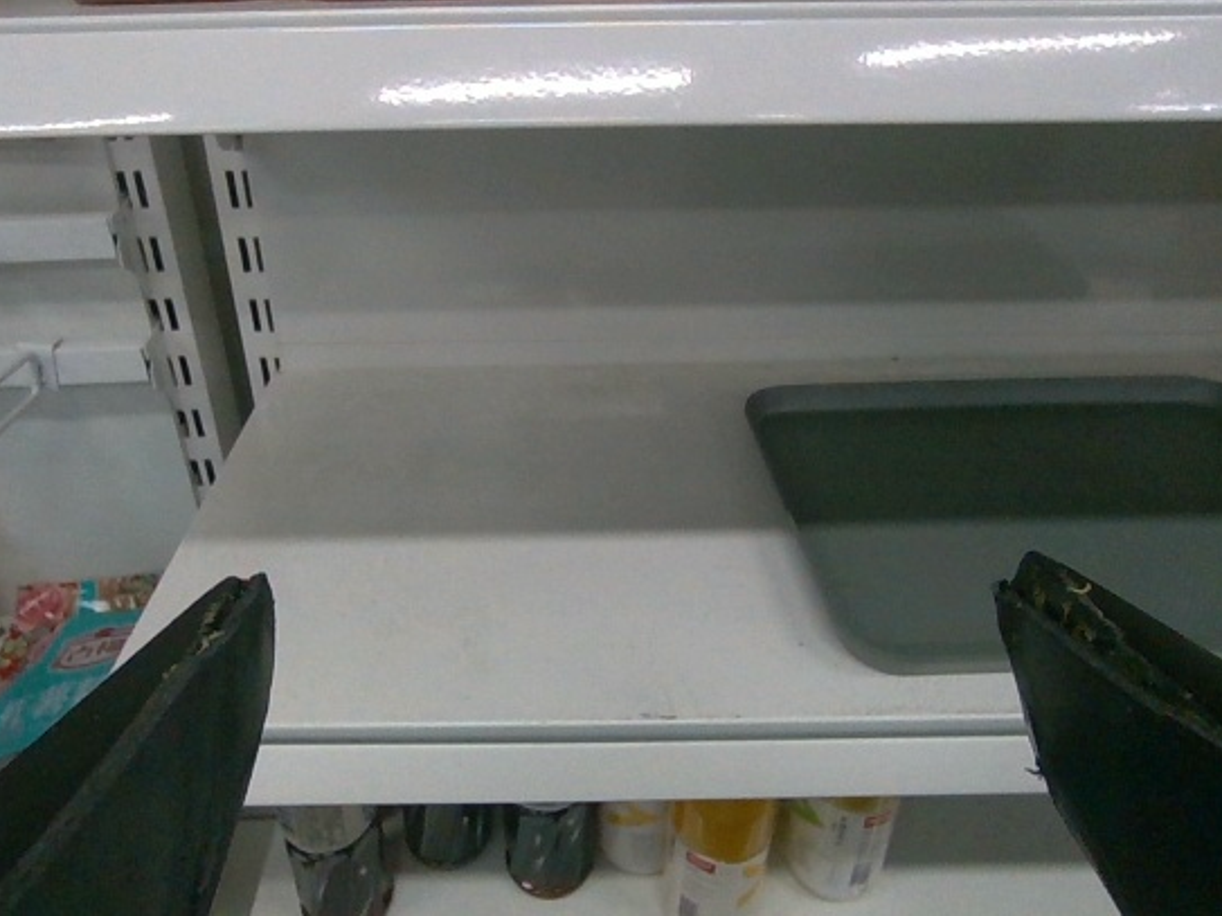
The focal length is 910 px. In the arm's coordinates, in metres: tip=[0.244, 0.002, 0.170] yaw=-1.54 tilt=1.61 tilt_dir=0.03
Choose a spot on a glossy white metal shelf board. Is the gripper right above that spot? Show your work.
Glossy white metal shelf board: pixel (484, 534)
Spot straight below the gripper: below the image
Error right in the image ≈ -0.044 m
Error up in the image ≈ 0.343 m
Image right, in the arm's axes = (cos(yaw), sin(yaw)) = (cos(-1.54), sin(-1.54)) = (0.031, -1.000)
Image up, in the arm's axes = (-sin(yaw), cos(yaw)) = (1.000, 0.031)
Move = error right × image right + error up × image up = -0.044 × (0.031, -1.000) + 0.343 × (1.000, 0.031) = (0.342, 0.055) m
Target = tip + move = (0.244, 0.002) + (0.342, 0.055) = (0.586, 0.057) m
Length of the move = √(0.342² + 0.055²) = 0.346 m
Lined up (within 0.02 m)? 0.346 ≥ 0.02, so no
